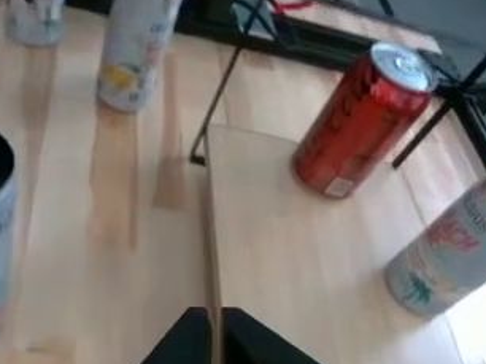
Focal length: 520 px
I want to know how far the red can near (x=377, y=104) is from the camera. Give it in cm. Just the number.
37.1
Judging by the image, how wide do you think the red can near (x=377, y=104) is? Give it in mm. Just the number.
60
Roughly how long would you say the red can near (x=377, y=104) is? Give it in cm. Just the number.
12.8
